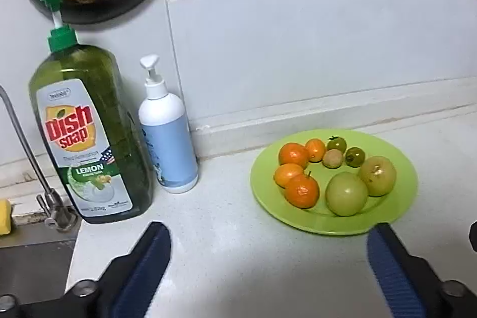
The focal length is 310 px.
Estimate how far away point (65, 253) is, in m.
0.33
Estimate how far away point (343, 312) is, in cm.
24.7
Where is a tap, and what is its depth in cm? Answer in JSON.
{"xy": [61, 217], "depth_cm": 35.9}
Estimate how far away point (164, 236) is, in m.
0.11
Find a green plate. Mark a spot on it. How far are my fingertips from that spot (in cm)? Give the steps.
Where the fingertips would meet: pixel (268, 225), depth ≈ 13.1 cm
Green plate: pixel (318, 219), depth ≈ 33.5 cm
Forward = object depth - fingertip depth = 33.5 - 13.1 = 20.4 cm
Right of the fingertips ≈ 5.6 cm
Down from the fingertips ≈ 4.9 cm
Straight-line distance = sqrt(forward^2 + right^2 + down^2) = sqrt(20.4^2 + 5.6^2 + 4.9^2) = 21.7 cm
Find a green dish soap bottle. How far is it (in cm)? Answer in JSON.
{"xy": [86, 124], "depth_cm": 29.1}
